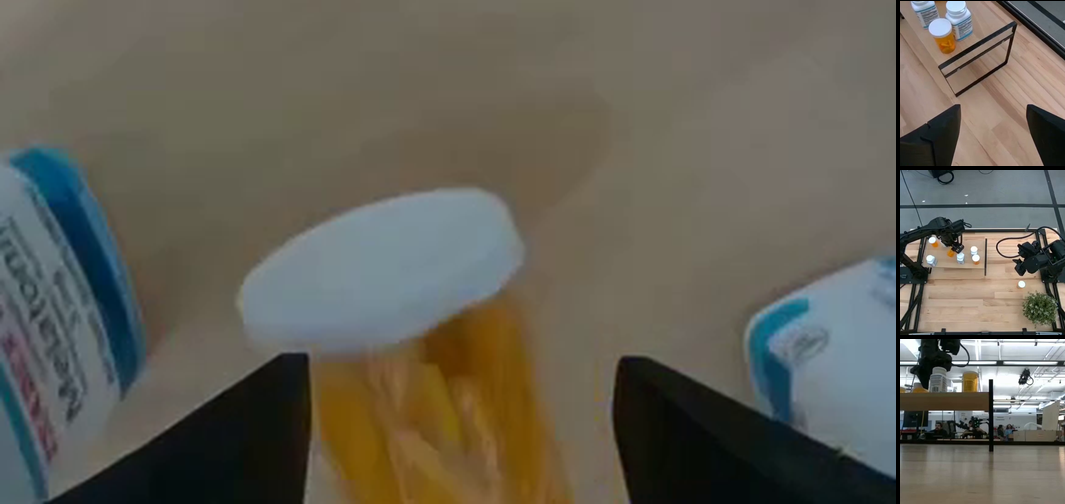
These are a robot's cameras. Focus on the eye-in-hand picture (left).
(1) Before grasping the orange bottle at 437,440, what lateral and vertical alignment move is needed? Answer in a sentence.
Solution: Jog 0.01 m left and 0.01 m down.
